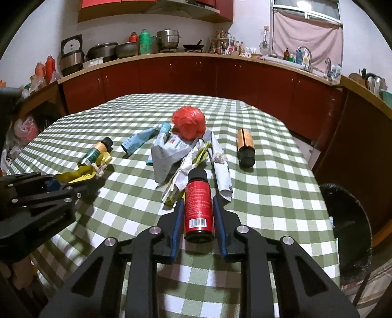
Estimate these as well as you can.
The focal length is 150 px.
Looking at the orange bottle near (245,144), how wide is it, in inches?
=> About 0.9 in, judging by the image.
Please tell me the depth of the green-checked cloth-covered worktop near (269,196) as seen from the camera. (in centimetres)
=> That's 15.3 cm.
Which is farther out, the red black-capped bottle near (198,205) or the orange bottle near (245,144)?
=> The orange bottle sits farther back.
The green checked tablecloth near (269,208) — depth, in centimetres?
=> It's about 14.0 cm away.
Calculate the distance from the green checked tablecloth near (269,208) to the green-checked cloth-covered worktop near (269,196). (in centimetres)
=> Best guess: 1.7 cm.
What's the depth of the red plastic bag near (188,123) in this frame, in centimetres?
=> Depth: 20.8 cm.
